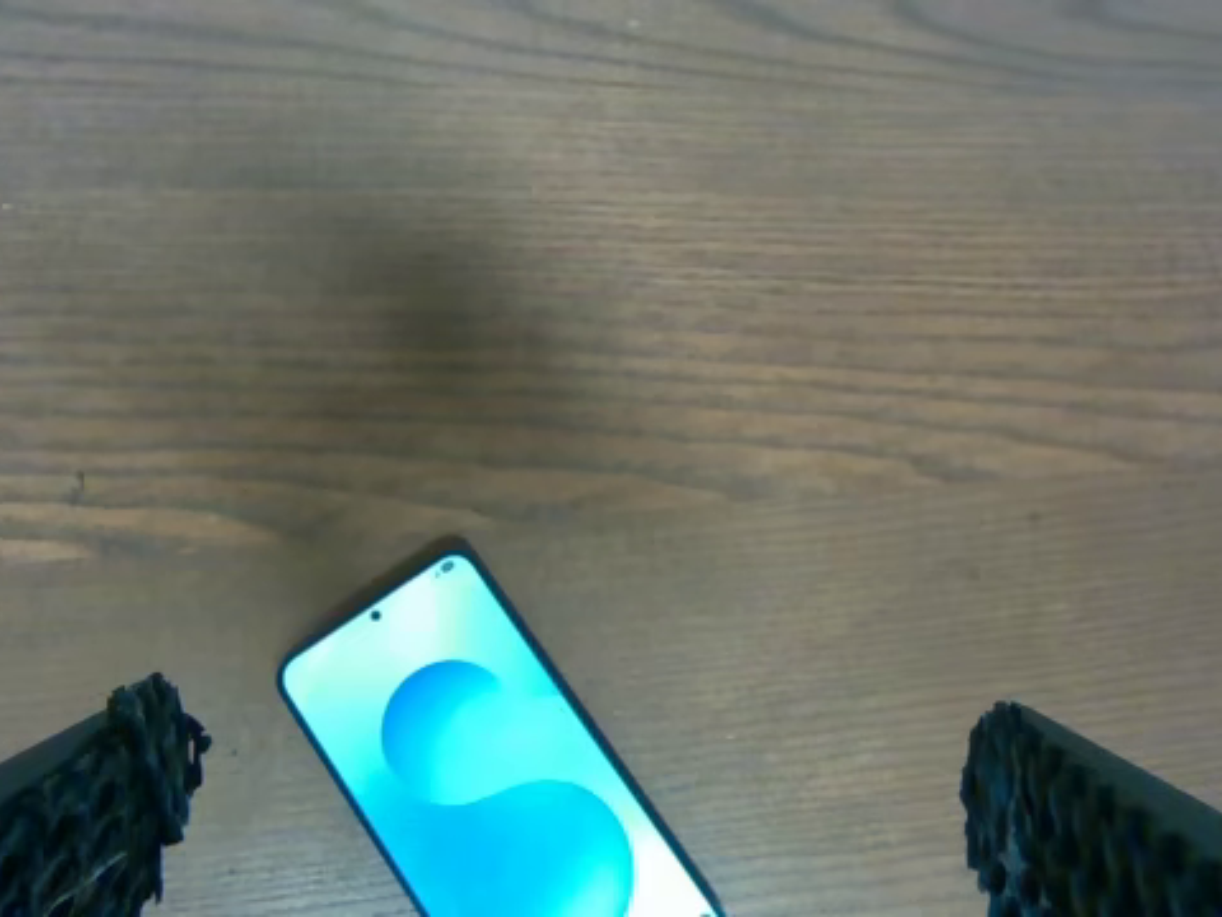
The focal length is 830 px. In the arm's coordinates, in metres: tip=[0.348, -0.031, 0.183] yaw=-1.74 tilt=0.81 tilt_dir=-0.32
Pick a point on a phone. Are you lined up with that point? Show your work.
Phone: at (502, 806)
Going straight down, the gripper lands at: (485, 753)
Offset right in the image ≈ 0.006 m
Offset up in the image ≈ -0.016 m
Image right, in the arm's axes = (cos(yaw), sin(yaw)) = (cos(-1.74), sin(-1.74)) = (-0.168, -0.986)
Image up, in the arm's axes = (-sin(yaw), cos(yaw)) = (0.986, -0.168)
Move = offset right × image right + offset up × image up = 0.006 × (-0.168, -0.986) + (-0.016) × (0.986, -0.168) = (-0.017, -0.003) m
Goal = tip + move = (0.348, -0.031) + (-0.017, -0.003) = (0.331, -0.034) m
Distance to move = √((-0.017)² + (-0.003)²) = 0.017 m
Lined up (within 0.02 m)? 0.017 < 0.02, so yes
